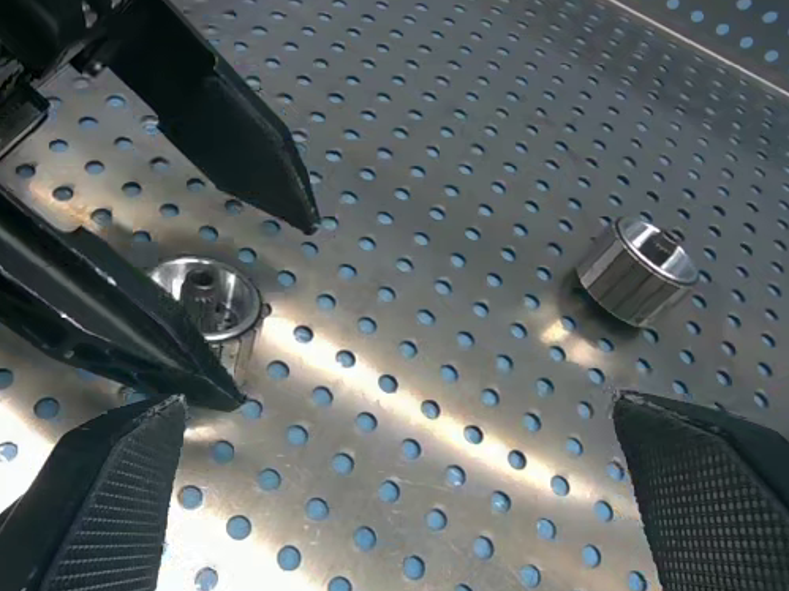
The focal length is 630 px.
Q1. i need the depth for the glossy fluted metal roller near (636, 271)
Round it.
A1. roughly 9 inches

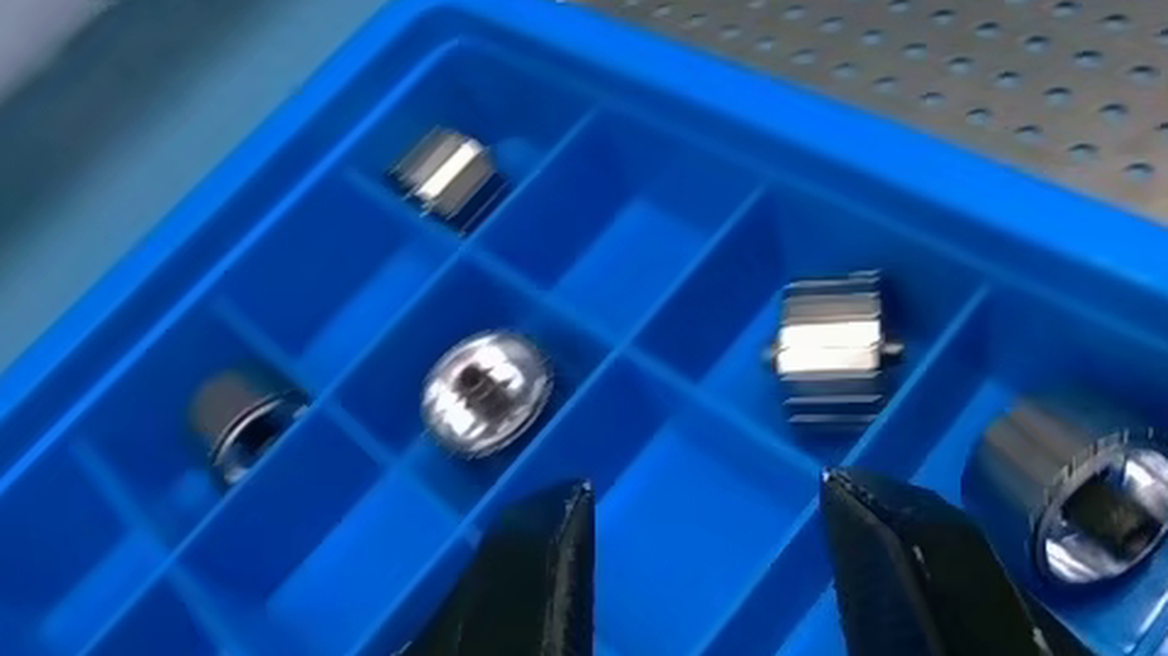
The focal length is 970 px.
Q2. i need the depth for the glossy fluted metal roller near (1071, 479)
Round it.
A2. roughly 7 inches

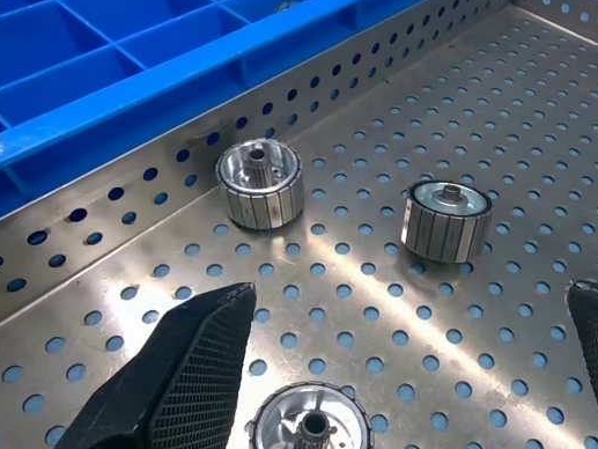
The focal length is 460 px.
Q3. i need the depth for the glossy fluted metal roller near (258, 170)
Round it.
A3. roughly 8 inches

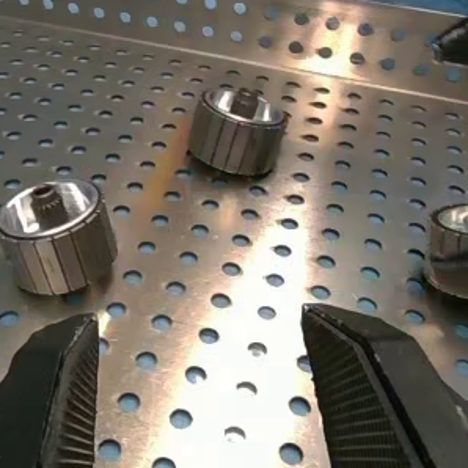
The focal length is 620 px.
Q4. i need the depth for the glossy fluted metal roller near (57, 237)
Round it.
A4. roughly 8 inches

